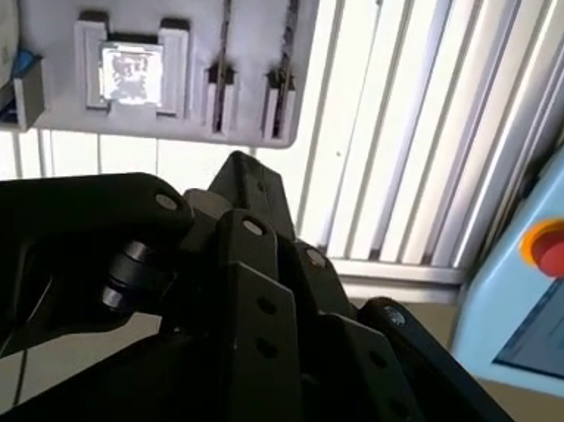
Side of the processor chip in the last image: left.
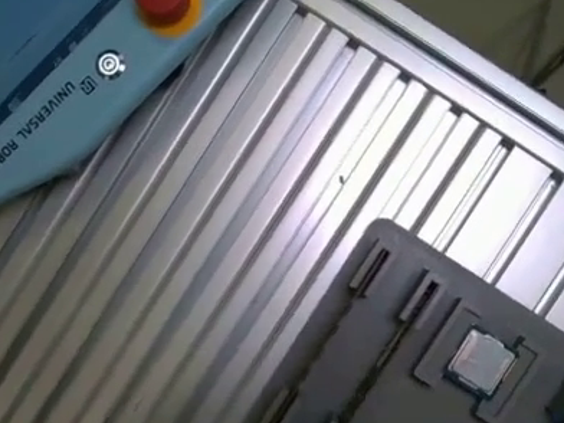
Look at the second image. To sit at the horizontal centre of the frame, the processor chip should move left.
